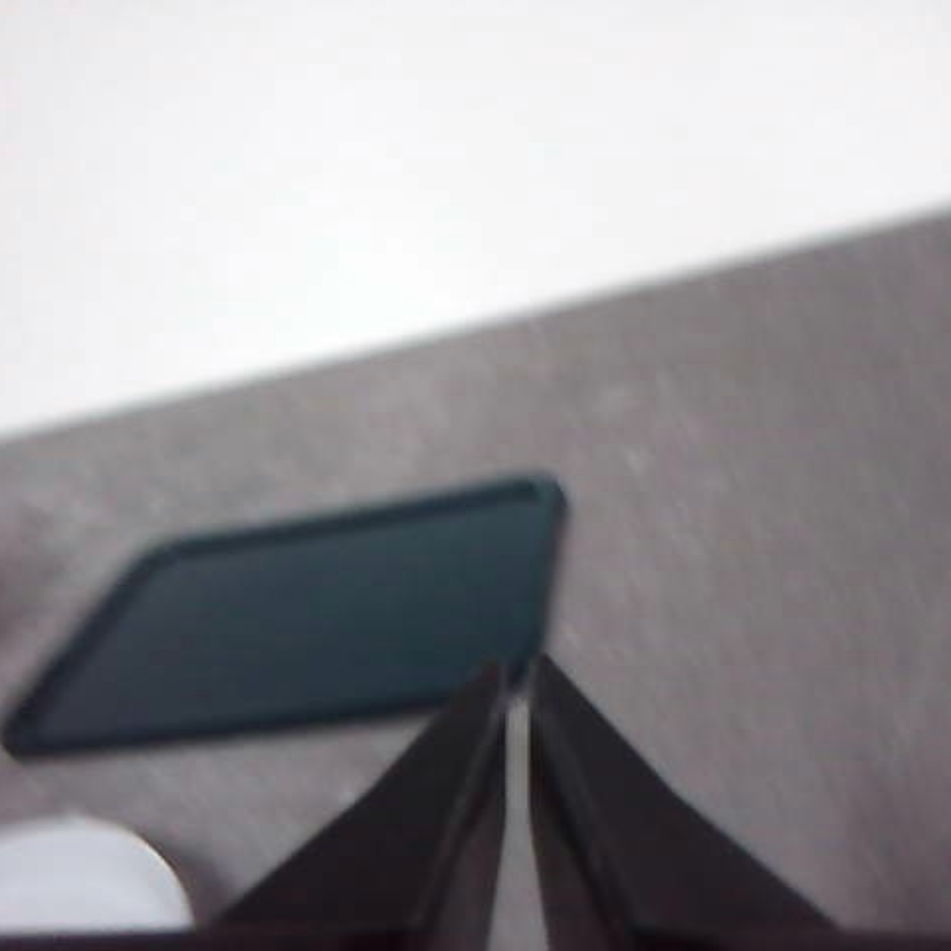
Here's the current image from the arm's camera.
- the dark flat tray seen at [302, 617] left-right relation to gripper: Left.
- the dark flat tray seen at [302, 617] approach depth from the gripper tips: 10.9 in.
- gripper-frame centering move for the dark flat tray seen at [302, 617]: Left by 4.1 in / down by 6.0 in.
